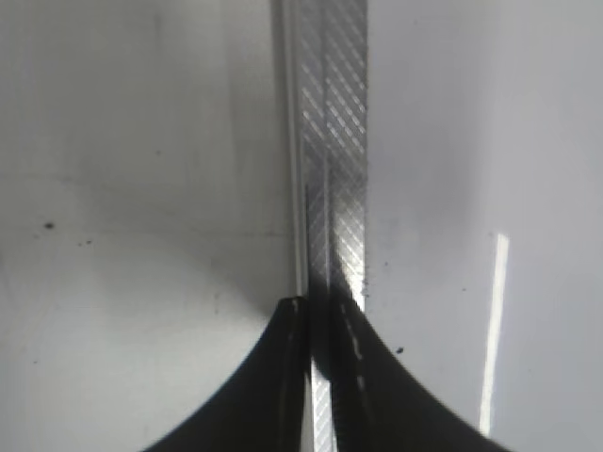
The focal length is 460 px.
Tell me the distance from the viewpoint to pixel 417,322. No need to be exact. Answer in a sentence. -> From the lens, pixel 417,322 is about 14 centimeters away.
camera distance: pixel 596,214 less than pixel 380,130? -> No.
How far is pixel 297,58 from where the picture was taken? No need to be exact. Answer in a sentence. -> The camera depth at pixel 297,58 is 11 centimeters.
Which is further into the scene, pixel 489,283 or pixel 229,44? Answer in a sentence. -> Seen from the camera, of pixel 489,283 and pixel 229,44 the further one is pixel 489,283.
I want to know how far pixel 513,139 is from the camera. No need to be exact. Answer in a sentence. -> The z-distance from the camera to pixel 513,139 is 13 centimeters.
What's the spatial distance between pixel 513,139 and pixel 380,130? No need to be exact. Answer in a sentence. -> The real-world distance between pixel 513,139 and pixel 380,130 is approximately 4 centimeters.
